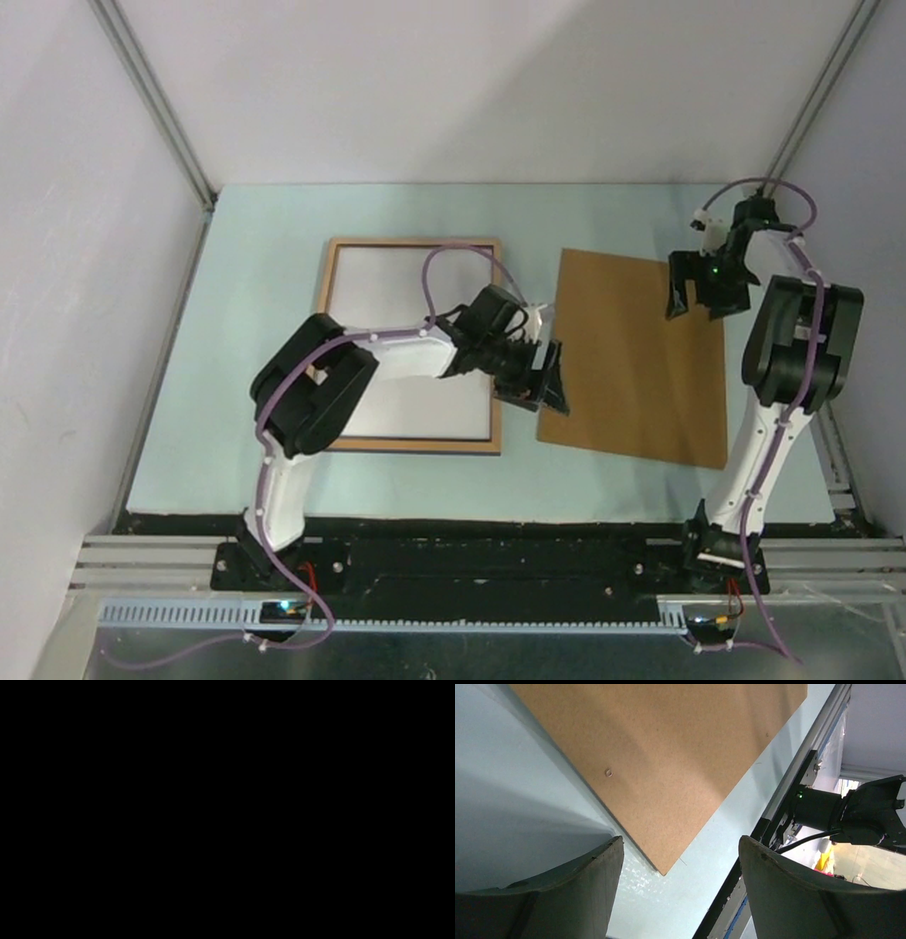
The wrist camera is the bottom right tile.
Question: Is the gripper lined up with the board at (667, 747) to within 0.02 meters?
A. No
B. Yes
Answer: A

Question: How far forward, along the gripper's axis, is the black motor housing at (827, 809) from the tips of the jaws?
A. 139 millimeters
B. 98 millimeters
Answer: A

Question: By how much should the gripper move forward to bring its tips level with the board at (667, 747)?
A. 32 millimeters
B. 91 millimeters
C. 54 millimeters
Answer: C

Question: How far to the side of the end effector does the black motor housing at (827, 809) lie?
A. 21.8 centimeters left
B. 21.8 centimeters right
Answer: B

